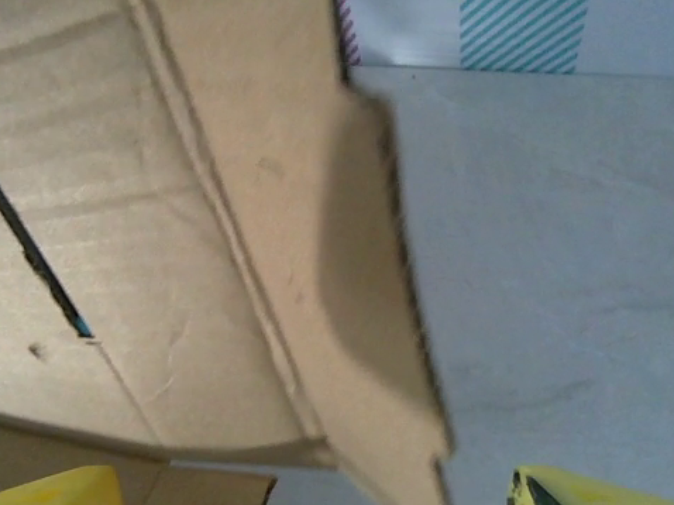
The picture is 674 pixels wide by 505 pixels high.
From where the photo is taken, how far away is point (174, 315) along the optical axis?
135 millimetres

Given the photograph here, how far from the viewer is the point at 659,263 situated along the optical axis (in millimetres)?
365

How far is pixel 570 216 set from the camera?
393 mm

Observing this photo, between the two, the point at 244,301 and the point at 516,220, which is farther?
the point at 516,220

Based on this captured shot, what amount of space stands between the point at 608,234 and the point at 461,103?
157mm

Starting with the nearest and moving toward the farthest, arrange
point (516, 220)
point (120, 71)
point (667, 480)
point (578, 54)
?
point (120, 71)
point (667, 480)
point (516, 220)
point (578, 54)

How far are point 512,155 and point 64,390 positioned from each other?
1.171ft

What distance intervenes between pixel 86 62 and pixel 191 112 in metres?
0.024

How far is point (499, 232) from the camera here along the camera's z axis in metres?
0.399

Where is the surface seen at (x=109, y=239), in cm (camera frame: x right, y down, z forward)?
(-5.4, -0.3, 13.0)

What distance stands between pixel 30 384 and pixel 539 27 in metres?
0.412

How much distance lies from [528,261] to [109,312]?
30.7 cm

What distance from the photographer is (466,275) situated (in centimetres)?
38.8

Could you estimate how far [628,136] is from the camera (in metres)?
0.414

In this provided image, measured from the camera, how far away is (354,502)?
0.330 m

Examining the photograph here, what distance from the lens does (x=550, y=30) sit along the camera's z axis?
42.6cm

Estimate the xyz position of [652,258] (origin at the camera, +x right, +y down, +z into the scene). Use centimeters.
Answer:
(20.3, 0.5, 36.7)

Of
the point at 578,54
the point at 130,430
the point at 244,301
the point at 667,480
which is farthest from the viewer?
the point at 578,54

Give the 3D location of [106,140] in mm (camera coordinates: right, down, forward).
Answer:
(-48, -23, 114)

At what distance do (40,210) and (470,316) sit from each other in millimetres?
294

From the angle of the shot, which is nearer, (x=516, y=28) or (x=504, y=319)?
(x=504, y=319)

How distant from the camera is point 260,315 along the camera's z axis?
12.6cm

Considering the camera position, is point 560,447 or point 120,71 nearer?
point 120,71
